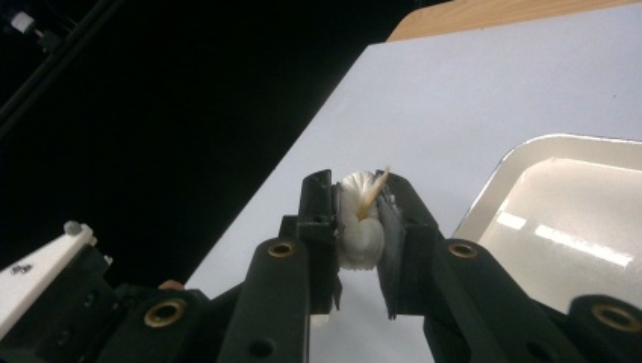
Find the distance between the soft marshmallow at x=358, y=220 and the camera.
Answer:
~10.0 cm
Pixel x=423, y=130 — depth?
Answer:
~33.1 cm
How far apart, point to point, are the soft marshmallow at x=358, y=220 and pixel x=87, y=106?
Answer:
~95.4 cm
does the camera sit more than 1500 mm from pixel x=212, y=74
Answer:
nope
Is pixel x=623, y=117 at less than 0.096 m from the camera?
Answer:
nope
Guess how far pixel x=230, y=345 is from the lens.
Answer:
~4.8 cm
